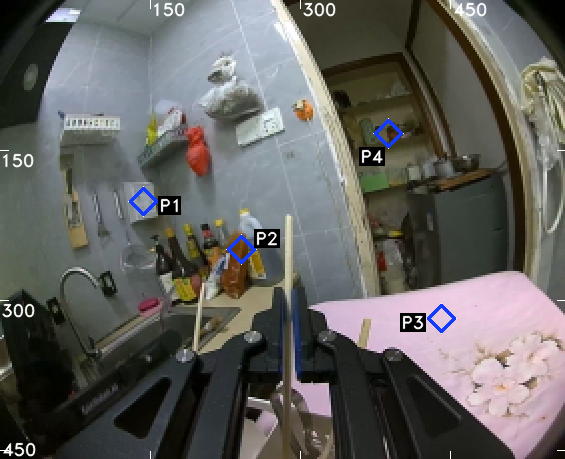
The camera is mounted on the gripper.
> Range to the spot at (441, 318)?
Close to 0.269 meters.
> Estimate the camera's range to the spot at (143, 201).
It's roughly 0.700 meters from the lens.
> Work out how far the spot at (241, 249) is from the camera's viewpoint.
0.648 meters, roughly.
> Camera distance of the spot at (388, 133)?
That's 1.582 meters.
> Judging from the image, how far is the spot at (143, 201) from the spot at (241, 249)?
Around 0.452 meters, point to point.
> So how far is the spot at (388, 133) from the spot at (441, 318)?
About 1.803 meters apart.
